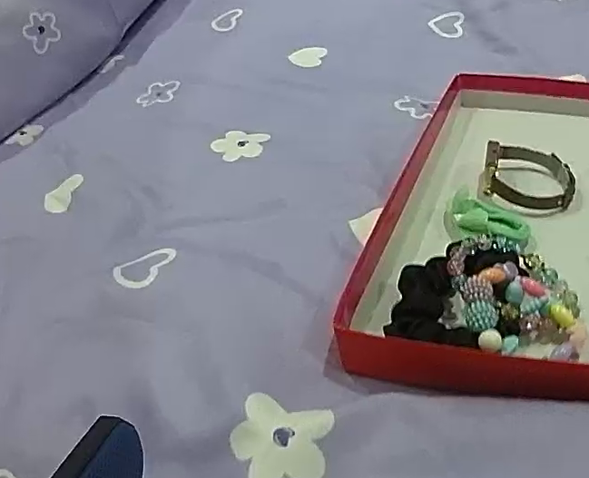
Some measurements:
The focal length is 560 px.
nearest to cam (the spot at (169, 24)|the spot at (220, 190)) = spot at (220, 190)
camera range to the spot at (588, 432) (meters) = 0.179
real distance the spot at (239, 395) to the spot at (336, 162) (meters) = 0.197
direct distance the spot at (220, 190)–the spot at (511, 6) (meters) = 0.359
